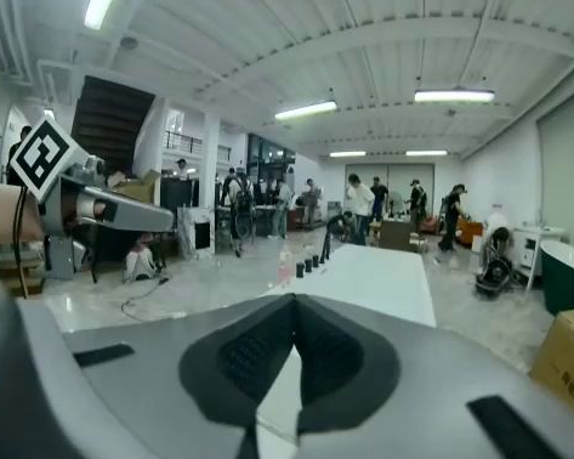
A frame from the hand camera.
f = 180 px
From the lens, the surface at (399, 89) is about 214.3 centimetres away.
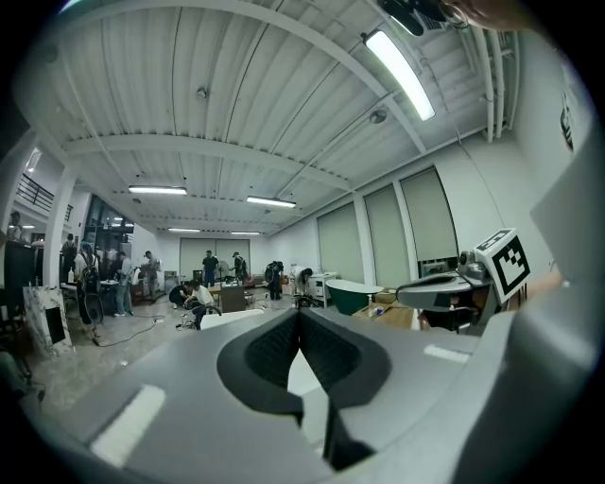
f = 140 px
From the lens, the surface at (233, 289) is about 270.4 centimetres away.
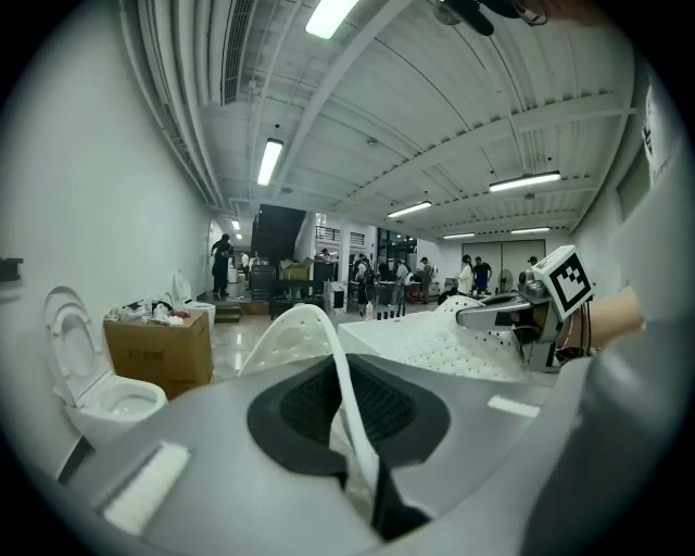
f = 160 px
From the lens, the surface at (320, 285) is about 453.8 centimetres away.
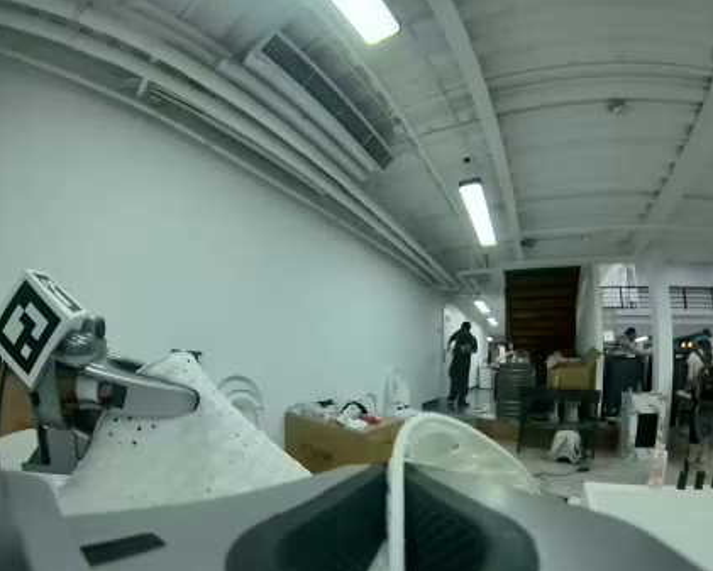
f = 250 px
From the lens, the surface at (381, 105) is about 176.6 centimetres away.
